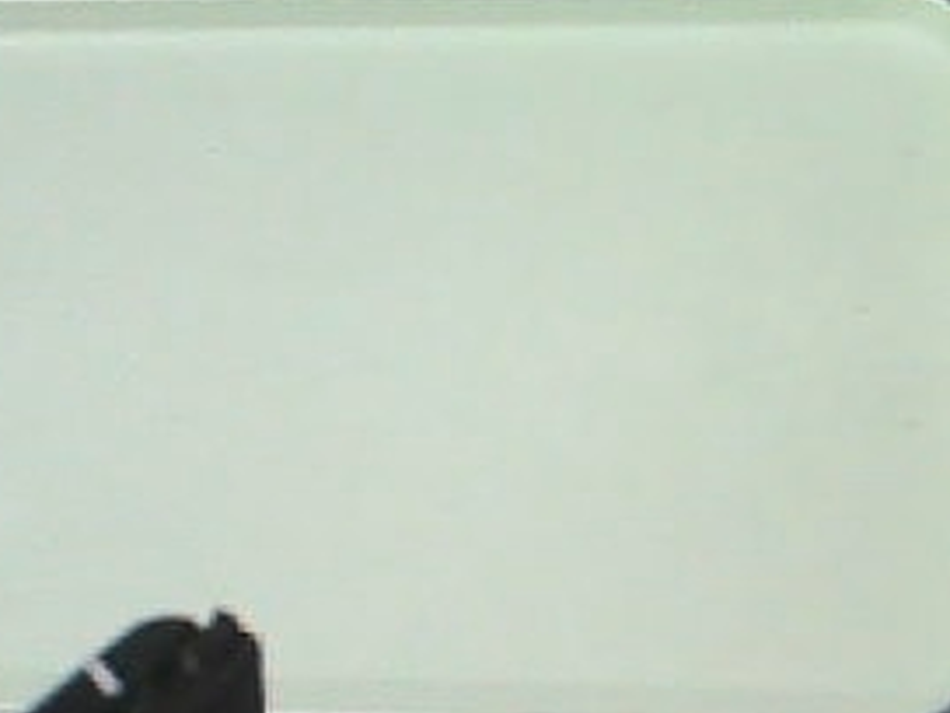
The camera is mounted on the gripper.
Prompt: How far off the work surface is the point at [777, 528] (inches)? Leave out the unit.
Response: 0.0

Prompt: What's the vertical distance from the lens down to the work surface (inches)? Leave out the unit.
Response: 10.8

